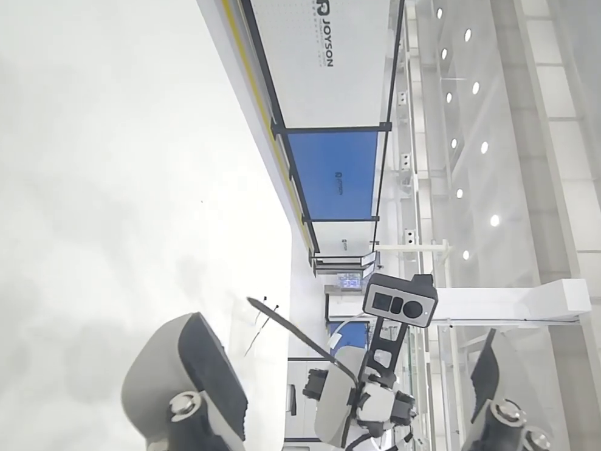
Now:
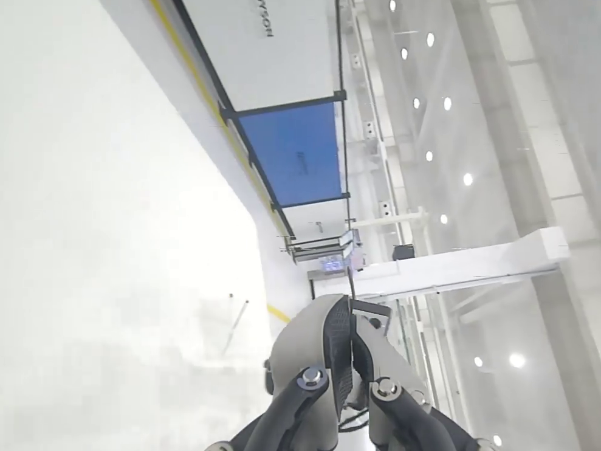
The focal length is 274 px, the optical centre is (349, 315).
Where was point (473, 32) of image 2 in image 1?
[518, 85]
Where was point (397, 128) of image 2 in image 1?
[432, 163]
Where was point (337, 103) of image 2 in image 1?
[381, 133]
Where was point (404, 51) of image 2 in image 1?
[449, 95]
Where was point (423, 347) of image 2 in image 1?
[427, 379]
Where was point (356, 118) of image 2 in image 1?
[394, 149]
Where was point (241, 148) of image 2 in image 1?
[284, 161]
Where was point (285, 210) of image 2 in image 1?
[314, 224]
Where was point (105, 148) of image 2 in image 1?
[184, 141]
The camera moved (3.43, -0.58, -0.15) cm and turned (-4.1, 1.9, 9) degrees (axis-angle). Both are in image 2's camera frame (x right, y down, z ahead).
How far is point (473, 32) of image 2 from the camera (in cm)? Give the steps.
Same point in image 1: (518, 85)
Lens distortion: too large to triangulate
Estimated depth: about 346.0 cm
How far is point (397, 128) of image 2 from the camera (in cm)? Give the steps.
Same point in image 1: (432, 163)
Lens distortion: small
Without the rotation = (432, 163) rotated by (4.1, -1.9, -9) degrees = (399, 127)
Disparity in x = 399 - 397 = 2 px, too small to triangulate
Estimated depth: about 486.4 cm
